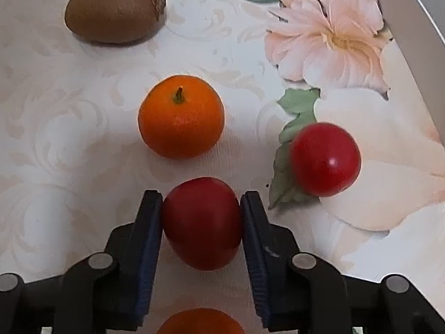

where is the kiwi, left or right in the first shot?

left

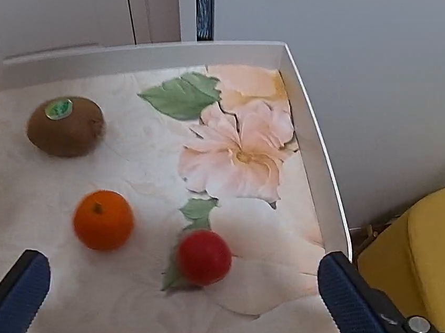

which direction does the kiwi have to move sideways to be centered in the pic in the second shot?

right

